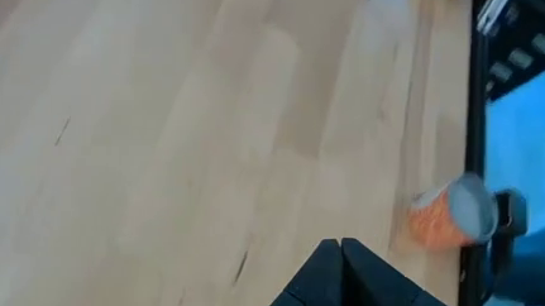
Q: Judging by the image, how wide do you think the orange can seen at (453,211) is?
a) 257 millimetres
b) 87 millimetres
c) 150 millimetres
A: b
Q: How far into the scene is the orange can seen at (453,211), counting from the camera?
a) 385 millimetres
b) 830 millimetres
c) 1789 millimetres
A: a
